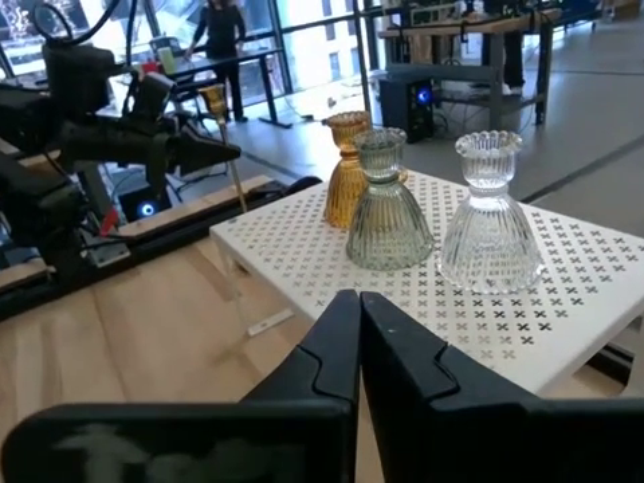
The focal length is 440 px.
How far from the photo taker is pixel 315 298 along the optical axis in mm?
304

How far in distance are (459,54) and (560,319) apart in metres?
3.85

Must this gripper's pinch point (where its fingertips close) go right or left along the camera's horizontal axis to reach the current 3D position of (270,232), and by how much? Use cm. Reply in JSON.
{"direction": "left", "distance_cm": 5.9}

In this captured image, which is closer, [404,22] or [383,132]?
[383,132]

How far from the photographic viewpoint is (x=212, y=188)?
134.09 inches

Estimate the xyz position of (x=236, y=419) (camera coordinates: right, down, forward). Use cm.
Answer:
(-0.7, 1.4, 3.4)

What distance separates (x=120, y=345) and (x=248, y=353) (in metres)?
0.17

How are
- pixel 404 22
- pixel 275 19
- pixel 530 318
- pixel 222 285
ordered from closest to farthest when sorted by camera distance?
pixel 530 318
pixel 222 285
pixel 404 22
pixel 275 19

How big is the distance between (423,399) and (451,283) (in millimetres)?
241

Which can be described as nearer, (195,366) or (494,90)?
(195,366)

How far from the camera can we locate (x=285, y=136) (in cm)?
449.7

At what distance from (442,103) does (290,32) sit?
220.0cm

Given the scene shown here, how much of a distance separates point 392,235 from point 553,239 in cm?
11.9

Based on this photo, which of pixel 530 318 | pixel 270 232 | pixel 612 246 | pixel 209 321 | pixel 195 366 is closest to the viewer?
pixel 530 318

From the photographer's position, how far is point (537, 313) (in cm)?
25.4

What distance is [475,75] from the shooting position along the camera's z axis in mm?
3286

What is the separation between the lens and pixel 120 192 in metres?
2.27

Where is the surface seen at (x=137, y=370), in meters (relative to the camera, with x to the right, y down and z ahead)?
(-0.200, 0.140, 0.473)

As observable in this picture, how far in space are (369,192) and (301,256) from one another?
7.8cm

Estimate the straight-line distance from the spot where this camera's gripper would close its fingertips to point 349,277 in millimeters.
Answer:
210

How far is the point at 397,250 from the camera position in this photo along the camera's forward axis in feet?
1.04

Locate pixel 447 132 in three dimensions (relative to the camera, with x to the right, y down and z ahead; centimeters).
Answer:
(104.9, -91.4, 362.4)

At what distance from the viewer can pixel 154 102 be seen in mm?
526

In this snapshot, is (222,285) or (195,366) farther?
(222,285)

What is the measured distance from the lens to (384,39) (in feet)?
13.68

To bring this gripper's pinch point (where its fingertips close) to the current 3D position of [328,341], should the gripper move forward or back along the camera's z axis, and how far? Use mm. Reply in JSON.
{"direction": "back", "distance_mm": 32}

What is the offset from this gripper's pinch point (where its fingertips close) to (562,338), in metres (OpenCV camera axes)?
(0.119, 0.035, 0.124)
